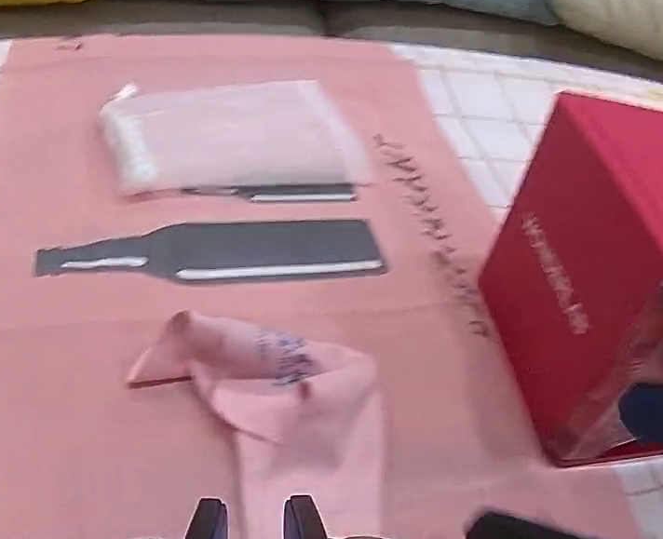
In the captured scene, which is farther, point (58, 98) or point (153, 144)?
point (58, 98)

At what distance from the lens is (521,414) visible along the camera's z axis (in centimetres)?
30.6

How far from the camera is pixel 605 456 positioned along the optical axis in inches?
11.53

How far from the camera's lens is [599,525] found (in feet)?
0.89

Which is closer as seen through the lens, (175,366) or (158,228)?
(175,366)

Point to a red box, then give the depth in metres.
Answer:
(661, 267), 0.221 metres

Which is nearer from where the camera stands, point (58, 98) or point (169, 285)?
point (169, 285)

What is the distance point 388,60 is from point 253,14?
13.6 cm

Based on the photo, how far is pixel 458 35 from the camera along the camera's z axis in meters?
0.62

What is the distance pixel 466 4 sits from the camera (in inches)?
23.95

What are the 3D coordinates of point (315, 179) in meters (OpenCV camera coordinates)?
(-0.009, -0.052, 0.395)

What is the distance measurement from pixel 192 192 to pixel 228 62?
0.464 feet

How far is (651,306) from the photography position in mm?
228

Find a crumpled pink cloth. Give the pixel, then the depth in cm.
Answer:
(288, 398), 28.1 cm

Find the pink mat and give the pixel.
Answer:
[38,305]

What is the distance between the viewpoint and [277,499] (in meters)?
0.25

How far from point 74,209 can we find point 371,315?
16.1cm

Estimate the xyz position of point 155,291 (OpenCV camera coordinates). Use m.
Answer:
(-0.081, 0.010, 0.314)

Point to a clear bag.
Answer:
(227, 146)

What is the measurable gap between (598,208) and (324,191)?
6.75 inches

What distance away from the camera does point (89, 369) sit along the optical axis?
278 mm
